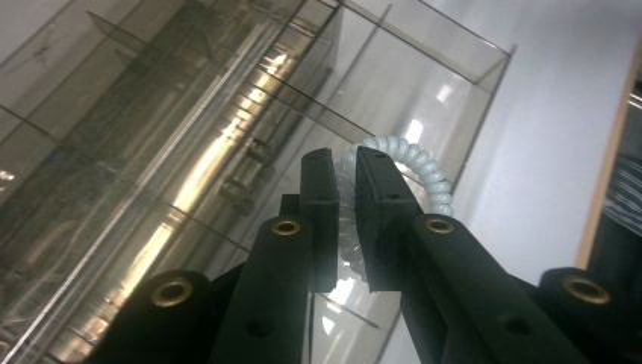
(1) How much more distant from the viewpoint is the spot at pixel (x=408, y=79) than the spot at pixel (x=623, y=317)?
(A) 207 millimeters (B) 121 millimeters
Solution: A
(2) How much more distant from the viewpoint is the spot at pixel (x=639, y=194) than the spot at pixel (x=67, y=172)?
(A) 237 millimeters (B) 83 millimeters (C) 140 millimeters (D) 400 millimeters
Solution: B
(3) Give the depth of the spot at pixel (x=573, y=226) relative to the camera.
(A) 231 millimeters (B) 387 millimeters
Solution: A
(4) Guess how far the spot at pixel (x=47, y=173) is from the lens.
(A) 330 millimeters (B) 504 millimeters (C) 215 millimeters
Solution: C
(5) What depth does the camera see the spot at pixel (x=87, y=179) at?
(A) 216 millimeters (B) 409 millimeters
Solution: A
